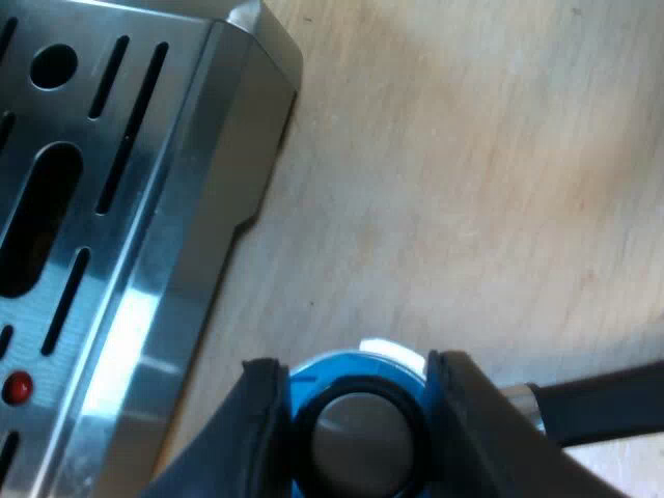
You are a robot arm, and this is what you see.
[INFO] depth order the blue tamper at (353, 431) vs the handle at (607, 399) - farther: The handle
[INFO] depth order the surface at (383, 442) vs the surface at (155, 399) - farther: The surface at (155, 399)
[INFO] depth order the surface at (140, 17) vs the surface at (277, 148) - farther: The surface at (277, 148)
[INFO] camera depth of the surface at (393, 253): 26 centimeters
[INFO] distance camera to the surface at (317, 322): 25 centimeters
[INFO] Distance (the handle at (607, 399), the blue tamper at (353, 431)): 12 centimeters
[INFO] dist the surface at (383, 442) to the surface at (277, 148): 19 centimeters
